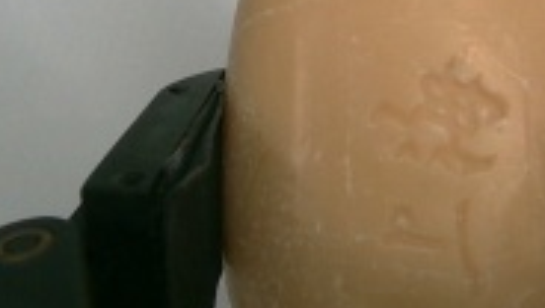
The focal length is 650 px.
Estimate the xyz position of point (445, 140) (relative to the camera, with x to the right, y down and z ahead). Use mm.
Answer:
(20, -2, 74)

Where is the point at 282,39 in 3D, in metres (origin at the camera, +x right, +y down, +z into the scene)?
(0.001, -0.014, 0.081)

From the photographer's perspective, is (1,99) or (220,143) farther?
(1,99)

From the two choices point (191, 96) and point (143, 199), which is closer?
point (143, 199)

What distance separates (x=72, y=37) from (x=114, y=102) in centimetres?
2.6

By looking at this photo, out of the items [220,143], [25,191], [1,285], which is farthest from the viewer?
[25,191]

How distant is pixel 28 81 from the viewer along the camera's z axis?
0.707 feet

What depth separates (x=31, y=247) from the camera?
0.072 m

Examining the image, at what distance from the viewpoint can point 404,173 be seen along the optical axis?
7.5 centimetres

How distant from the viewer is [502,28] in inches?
2.99

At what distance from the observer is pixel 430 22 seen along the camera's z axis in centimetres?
7.6

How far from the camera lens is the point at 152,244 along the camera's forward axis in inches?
2.88

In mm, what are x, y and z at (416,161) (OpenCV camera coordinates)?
(17, 1, 75)

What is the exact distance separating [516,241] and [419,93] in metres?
0.021

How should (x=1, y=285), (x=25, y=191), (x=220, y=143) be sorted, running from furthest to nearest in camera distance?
(x=25, y=191) → (x=220, y=143) → (x=1, y=285)

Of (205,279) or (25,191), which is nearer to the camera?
(205,279)

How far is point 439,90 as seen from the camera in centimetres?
7.5

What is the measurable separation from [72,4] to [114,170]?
0.520 feet

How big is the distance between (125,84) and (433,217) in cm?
15.8

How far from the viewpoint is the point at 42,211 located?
211mm

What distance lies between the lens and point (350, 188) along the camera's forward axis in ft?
0.250

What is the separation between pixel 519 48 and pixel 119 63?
0.162 metres
